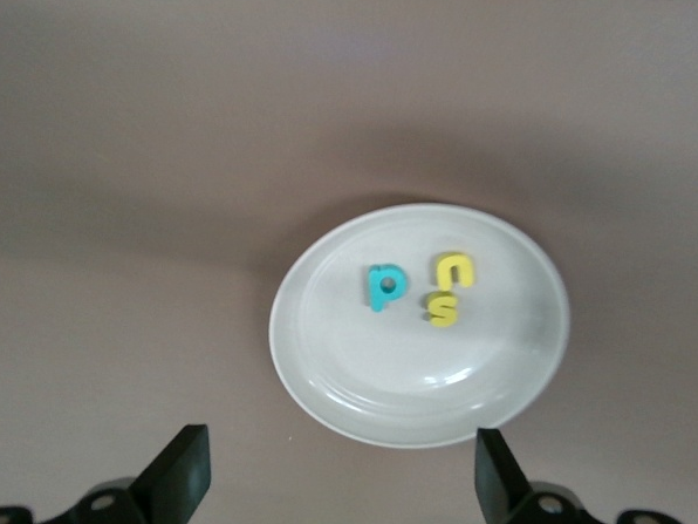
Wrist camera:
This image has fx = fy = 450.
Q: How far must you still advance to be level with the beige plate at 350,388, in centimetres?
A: 17.9
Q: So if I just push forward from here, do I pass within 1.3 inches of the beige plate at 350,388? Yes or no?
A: no
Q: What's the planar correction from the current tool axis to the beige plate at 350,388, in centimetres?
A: 0.7 to the left and 5.0 down
